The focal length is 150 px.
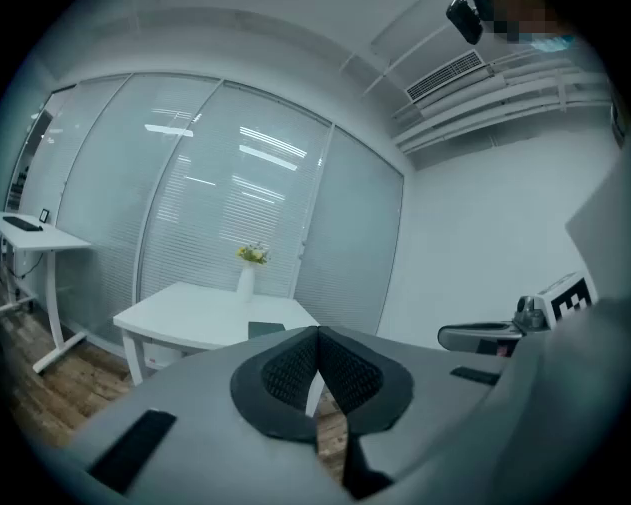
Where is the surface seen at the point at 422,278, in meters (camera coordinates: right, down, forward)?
(1.102, 0.268, 1.352)

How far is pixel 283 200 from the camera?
1.020 metres

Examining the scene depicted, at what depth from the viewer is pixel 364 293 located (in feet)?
4.508

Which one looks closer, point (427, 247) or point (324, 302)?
point (324, 302)

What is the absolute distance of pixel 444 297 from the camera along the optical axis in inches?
43.87

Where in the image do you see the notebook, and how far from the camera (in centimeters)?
(264, 329), 49.7 centimeters

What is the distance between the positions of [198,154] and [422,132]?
7.616 feet

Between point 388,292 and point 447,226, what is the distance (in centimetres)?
94.7

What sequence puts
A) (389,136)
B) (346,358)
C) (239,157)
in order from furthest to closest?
(389,136), (239,157), (346,358)

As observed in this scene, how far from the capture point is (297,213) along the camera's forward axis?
1.067 meters

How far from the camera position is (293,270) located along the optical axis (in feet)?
3.492

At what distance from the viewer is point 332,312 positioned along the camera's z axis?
4.010 ft

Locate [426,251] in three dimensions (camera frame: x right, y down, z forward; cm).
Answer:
(118.4, -1.1, 139.8)

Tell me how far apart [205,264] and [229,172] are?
0.616m

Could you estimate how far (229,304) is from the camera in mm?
665

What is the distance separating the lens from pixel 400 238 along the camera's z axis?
5.140 feet

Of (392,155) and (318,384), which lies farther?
(392,155)

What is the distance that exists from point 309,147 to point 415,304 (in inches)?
69.62
